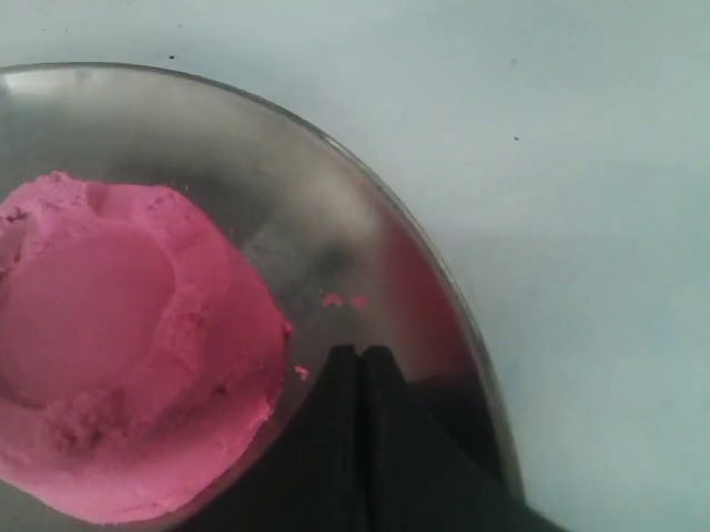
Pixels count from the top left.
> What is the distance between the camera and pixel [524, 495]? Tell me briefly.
About 11.9 cm.
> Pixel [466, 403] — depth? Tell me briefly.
Depth: 13.0 cm.
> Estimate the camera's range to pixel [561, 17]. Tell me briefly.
About 20.9 cm from the camera.
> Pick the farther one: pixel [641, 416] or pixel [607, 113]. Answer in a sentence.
Pixel [607, 113] is the farther one.
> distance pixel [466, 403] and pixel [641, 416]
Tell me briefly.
Straight line: 4.0 cm.
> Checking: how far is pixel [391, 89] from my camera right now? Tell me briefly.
19.3 cm, roughly.
